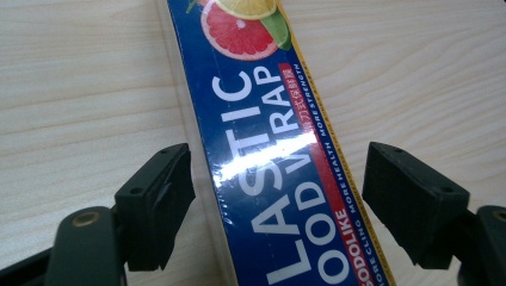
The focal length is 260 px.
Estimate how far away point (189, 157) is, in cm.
9.3
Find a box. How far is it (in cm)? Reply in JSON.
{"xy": [302, 241], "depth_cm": 7.8}
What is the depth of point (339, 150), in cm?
9.2
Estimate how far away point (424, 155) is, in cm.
17.3
